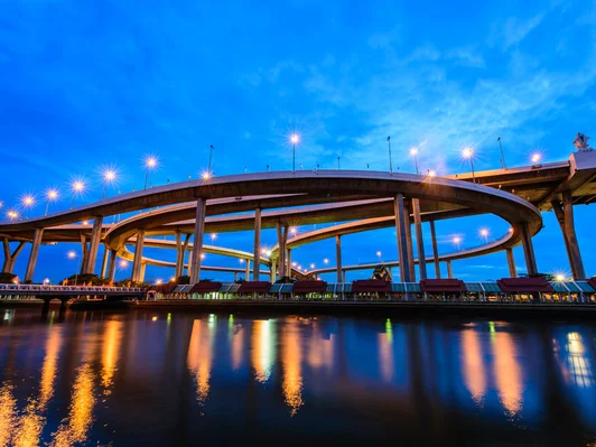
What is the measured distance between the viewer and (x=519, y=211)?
138ft

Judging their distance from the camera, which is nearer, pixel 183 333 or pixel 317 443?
pixel 317 443

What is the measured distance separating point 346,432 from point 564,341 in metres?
12.8

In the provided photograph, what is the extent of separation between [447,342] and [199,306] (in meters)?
24.4

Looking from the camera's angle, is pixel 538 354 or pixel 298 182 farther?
pixel 298 182

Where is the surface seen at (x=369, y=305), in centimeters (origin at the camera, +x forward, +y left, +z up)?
(2562, -613, -704)

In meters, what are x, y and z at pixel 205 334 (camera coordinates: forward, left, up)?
(13.85, 4.28, -5.14)

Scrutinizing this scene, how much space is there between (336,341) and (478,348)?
16.4ft

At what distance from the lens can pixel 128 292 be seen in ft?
126

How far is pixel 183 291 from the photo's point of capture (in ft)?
112

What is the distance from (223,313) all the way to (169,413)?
22.4m

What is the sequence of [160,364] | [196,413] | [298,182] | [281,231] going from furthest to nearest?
[281,231]
[298,182]
[160,364]
[196,413]

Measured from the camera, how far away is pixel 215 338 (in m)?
12.6

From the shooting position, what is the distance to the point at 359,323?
1849cm

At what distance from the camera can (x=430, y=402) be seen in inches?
208

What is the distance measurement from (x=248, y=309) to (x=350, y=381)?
23472 millimetres

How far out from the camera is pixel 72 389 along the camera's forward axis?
241 inches

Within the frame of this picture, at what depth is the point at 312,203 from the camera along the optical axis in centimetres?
4717

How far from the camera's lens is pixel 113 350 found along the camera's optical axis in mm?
10308

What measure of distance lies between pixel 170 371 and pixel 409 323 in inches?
585

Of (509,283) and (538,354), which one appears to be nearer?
(538,354)

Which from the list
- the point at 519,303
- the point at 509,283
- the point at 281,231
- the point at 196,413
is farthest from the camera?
the point at 281,231

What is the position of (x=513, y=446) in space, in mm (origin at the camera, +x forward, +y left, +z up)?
(3719, -2706, -2797)
